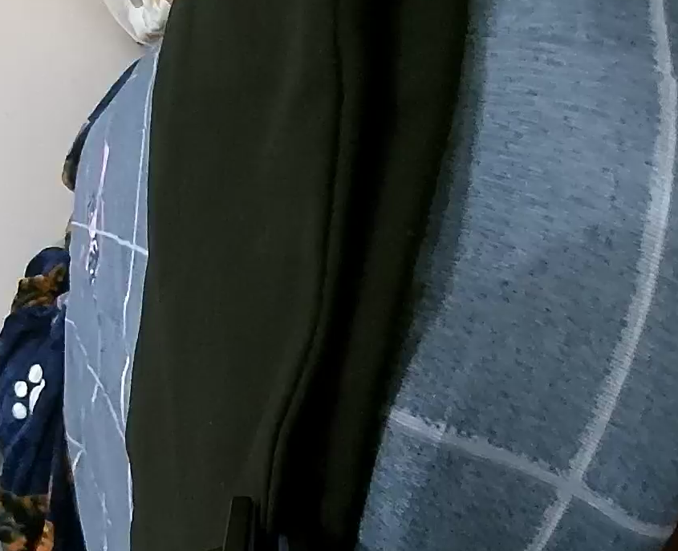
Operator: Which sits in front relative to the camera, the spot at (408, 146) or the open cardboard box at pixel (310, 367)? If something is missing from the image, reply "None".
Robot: None
Operator: I'd like the distance from the camera to the spot at (278, 148). Measure in millimeters. A rough figure will do.
Robot: 110mm
Operator: Is it the case that the pants at pixel (257, 201) is closer to the camera than the spot at (637, 465)? True or false? If something is missing from the image, reply "None".
Robot: false
Operator: Looking at this photo, is the spot at (111, 22) farther from the camera than the spot at (203, 131)? True or false?
Robot: true
